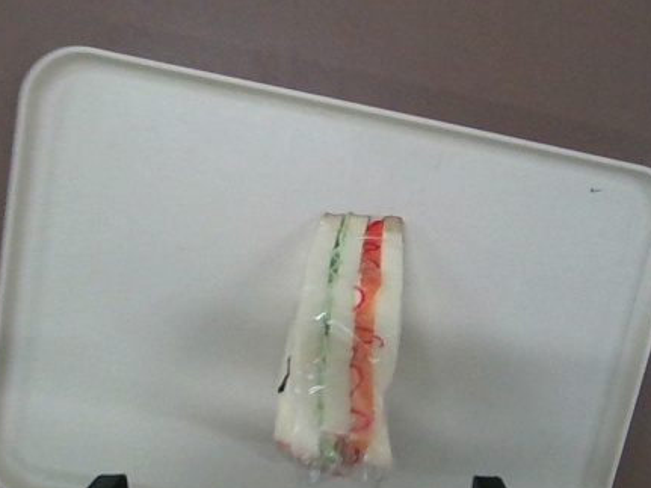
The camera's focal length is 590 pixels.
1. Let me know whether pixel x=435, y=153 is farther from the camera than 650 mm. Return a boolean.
false
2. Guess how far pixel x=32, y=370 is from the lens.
around 341 mm
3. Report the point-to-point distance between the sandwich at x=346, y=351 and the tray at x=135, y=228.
around 140 mm
